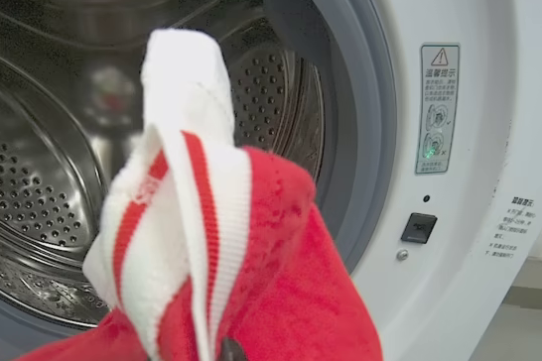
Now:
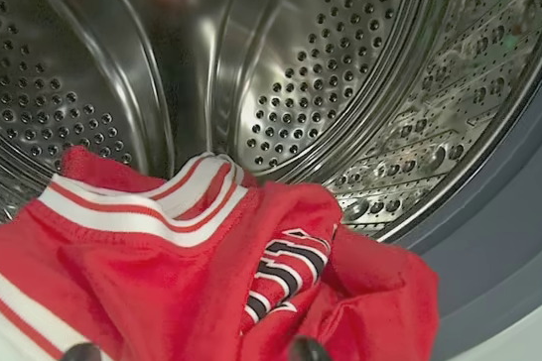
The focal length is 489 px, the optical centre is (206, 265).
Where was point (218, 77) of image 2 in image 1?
hidden
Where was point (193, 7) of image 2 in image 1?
[126, 124]
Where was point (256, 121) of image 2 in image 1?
hidden
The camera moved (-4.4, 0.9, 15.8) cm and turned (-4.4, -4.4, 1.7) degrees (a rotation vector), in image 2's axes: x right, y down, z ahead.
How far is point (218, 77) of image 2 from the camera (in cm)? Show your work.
In image 1: hidden, so can't triangulate
Depth by eye ≈ 44.4 cm
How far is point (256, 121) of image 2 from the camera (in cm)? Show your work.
In image 1: hidden, so can't triangulate
Depth by eye ≈ 47.3 cm
